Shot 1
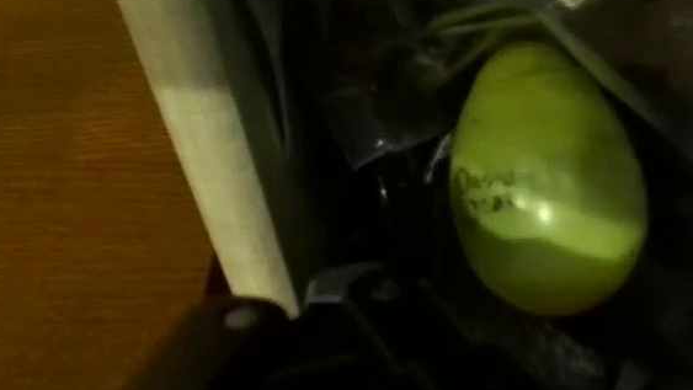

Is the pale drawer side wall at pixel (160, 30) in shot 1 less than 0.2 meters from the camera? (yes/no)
Yes.
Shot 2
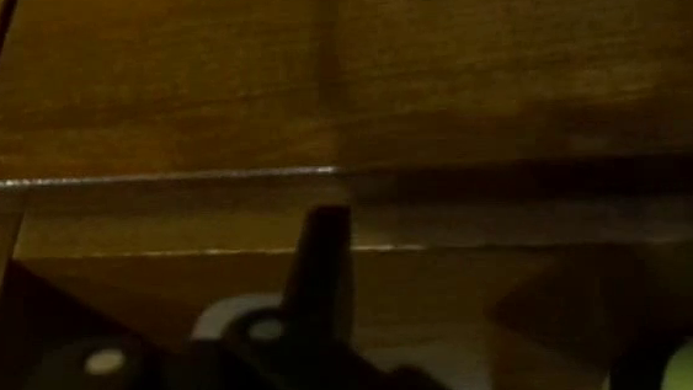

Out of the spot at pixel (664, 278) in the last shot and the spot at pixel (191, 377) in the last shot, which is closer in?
The spot at pixel (191, 377) in the last shot.
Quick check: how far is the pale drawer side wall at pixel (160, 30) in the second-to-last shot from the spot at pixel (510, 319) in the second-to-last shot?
Approx. 0.101 meters.
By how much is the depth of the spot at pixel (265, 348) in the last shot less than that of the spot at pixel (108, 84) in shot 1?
0.191 meters.
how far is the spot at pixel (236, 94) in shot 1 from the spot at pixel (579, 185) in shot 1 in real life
Approx. 0.062 meters.
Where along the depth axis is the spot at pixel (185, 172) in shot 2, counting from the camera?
Approx. 0.220 meters.
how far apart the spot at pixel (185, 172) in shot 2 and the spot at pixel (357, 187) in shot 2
Approx. 0.041 meters.
